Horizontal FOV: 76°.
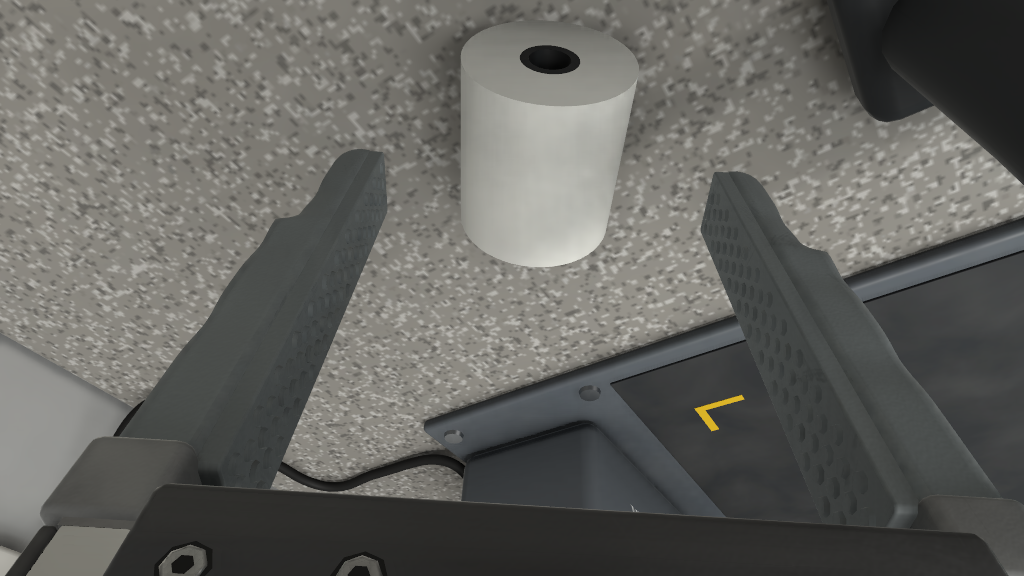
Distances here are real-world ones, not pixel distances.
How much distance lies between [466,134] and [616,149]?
0.143ft

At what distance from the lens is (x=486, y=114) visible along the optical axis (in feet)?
0.58

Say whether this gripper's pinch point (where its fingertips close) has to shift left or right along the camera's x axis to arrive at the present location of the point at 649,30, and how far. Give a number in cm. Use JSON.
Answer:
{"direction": "right", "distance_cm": 3.4}

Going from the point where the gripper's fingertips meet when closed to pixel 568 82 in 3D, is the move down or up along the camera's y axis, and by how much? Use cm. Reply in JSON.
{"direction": "up", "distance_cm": 3.0}

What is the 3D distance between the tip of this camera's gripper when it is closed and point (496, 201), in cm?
3.0

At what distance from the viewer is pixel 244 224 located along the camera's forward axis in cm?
26.7

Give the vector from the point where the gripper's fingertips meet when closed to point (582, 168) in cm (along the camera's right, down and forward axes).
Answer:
(1.1, -0.9, 1.6)

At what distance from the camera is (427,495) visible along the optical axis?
0.43 m

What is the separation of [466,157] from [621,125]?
0.05 m

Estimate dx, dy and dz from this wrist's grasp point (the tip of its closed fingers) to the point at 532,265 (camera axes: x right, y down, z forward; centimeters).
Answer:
(-0.2, 1.7, 4.0)

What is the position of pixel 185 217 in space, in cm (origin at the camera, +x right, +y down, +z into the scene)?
(-13.2, -2.9, 26.5)

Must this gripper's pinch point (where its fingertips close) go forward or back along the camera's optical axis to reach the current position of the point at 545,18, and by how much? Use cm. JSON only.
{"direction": "forward", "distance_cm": 3.4}

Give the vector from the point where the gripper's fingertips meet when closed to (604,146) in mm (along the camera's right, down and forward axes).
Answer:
(17, -15, 15)

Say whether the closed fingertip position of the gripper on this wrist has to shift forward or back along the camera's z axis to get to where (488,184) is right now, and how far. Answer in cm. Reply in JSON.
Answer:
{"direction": "forward", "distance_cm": 2.5}

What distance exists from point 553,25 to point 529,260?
7.2 centimetres

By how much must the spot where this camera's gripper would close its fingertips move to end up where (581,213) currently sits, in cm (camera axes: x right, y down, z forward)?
(1.2, 0.2, 2.9)

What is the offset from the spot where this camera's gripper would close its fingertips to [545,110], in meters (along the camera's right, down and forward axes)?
(0.000, -0.021, 0.001)

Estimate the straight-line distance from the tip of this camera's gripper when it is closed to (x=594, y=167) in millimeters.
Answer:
26

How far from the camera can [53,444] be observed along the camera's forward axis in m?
0.33

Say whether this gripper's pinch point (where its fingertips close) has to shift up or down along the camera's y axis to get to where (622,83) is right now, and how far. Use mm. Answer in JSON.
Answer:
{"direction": "up", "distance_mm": 31}
